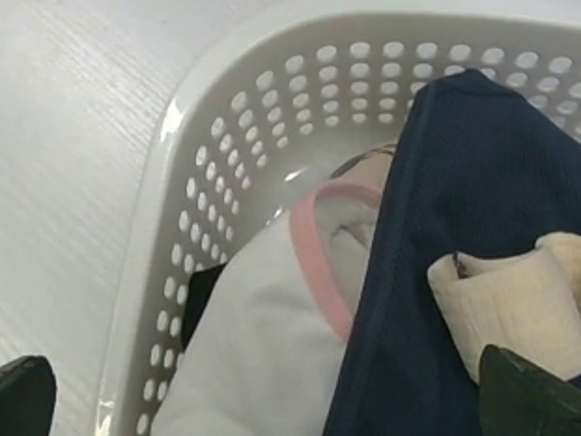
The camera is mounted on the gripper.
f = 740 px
[request] Which of these two is further from the camera: the beige waistband at 510,307, point 400,29?
[reply] Point 400,29
[request] Would you say point 152,384 sits under 10 centimetres away from the camera?
[reply] No
[request] Calculate the distance from the beige waistband at 510,307 to point 400,29.
[reply] 10.6 centimetres
[request] Along the viewing direction, how far away is point 4,285?
[reply] 31.9 centimetres
[request] How do point 223,279 and point 537,158 compare, which is closer to the camera?
[reply] Point 223,279
[request] Say the depth of point 90,47.
[reply] 34.0 centimetres
[request] please estimate depth for point 548,79
[reply] 26.7 centimetres
[request] Tell me the distance between point 152,384 and point 4,285.
[reply] 11.7 centimetres
